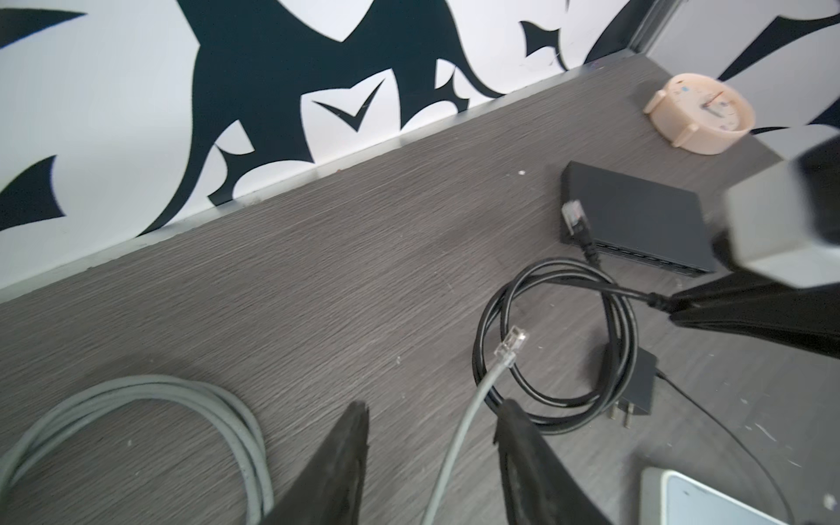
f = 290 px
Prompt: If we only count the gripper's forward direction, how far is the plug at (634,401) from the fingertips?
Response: 10.2 cm.

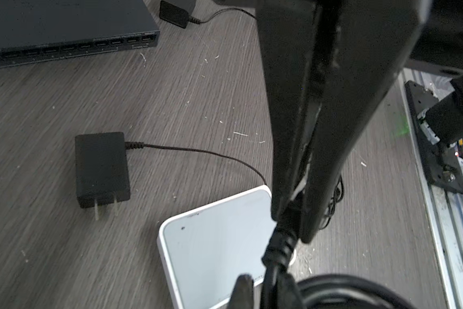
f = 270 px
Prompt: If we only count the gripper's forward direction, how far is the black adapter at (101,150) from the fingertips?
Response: 12.8 cm.

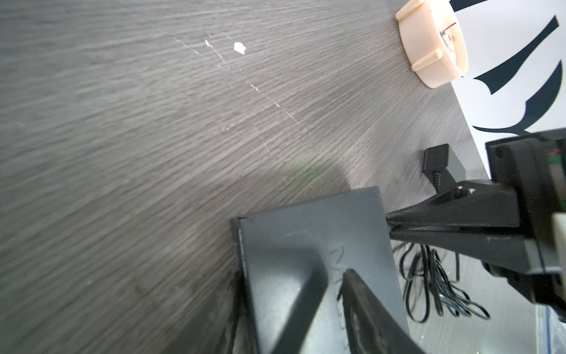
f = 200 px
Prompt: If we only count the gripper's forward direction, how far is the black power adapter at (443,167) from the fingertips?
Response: 13.7 cm.

